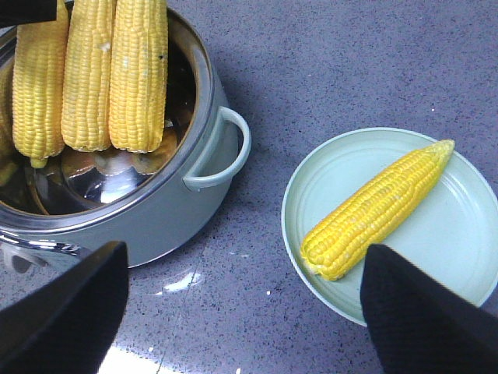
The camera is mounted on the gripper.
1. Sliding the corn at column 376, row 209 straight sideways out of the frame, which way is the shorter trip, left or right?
Right
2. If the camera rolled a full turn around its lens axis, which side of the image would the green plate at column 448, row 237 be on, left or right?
Right
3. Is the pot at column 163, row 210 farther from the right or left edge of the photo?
Right
